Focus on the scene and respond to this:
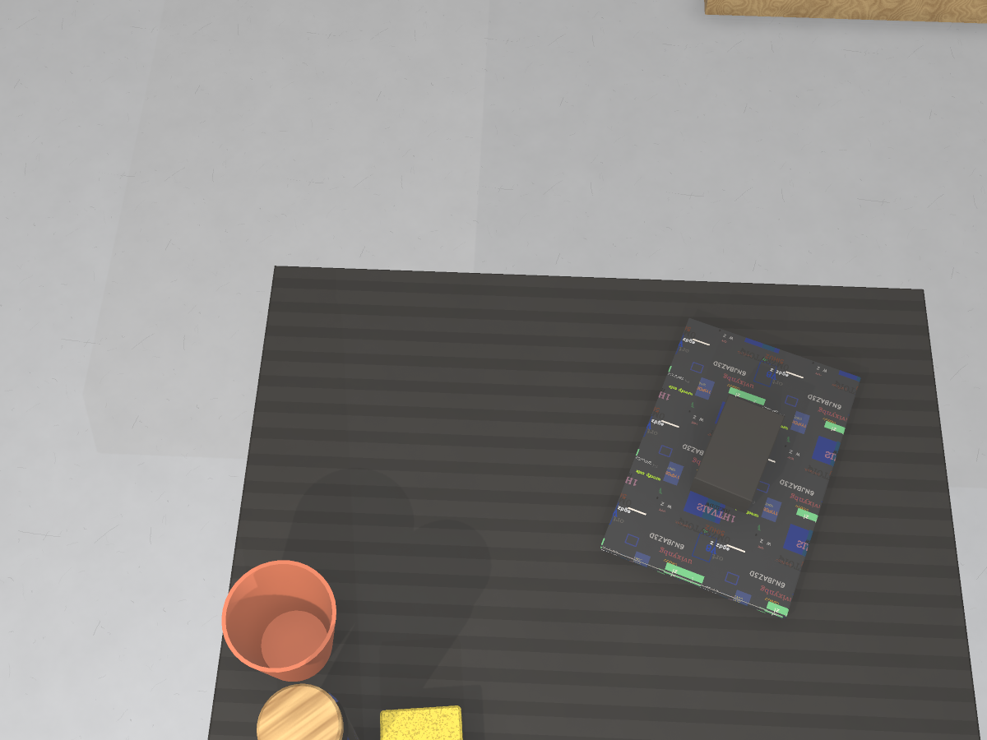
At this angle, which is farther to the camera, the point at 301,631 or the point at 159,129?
the point at 159,129

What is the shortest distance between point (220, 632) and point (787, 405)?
930 millimetres

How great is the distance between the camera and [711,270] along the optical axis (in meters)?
1.951

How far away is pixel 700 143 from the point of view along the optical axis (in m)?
2.059

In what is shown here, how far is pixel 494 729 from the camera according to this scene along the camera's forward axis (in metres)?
0.972

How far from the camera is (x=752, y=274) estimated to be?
1.948m

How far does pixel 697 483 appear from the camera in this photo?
103.0 cm

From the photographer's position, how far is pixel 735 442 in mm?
1037

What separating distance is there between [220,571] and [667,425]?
0.873 metres

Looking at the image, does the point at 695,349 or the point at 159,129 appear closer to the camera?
the point at 695,349

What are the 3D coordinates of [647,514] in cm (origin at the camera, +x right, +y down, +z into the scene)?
(12.7, 11.9, 104.0)

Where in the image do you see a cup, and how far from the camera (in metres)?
(280, 620), 1.006 metres

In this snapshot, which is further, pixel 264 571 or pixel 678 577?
pixel 678 577

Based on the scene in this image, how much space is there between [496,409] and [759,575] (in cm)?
26.0

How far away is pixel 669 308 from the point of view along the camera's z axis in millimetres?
1138

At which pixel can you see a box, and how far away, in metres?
(737, 454), 1.033 metres

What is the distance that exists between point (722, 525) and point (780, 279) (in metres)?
0.980

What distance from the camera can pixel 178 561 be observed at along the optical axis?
1743mm

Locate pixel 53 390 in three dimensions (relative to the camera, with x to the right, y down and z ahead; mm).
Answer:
(-647, 31, 1860)
